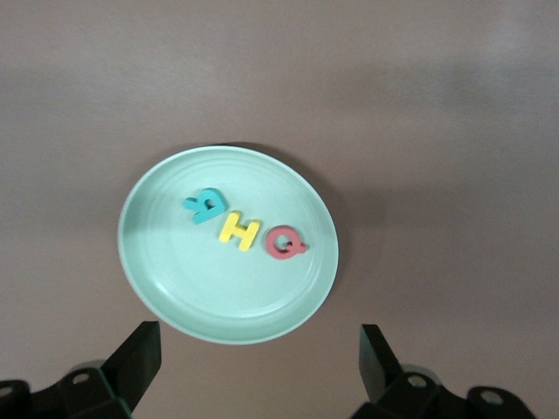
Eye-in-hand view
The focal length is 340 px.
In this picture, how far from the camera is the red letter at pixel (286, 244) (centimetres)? 32.0 centimetres from the camera.
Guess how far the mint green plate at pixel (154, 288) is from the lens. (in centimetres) Its depth is about 33.4 centimetres.
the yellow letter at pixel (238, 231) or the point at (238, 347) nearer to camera The yellow letter at pixel (238, 231) is the nearer one.
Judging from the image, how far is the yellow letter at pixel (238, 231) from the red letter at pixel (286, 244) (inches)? Estimated: 1.8 inches.
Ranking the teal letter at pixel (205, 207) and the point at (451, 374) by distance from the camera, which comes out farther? The point at (451, 374) lies farther out.
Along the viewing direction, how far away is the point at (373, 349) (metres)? Estimated at 0.126 metres.
